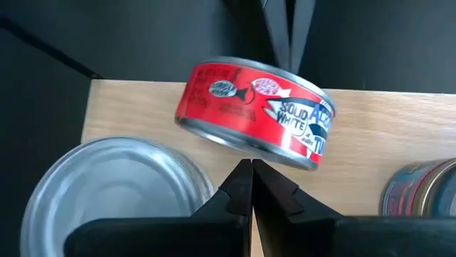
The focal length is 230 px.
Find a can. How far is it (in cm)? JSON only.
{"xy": [252, 107], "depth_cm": 8.8}
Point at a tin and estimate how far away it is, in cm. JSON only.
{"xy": [420, 189], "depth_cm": 12.9}
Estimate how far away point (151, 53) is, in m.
0.237
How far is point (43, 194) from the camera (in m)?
0.106
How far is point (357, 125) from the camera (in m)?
0.170
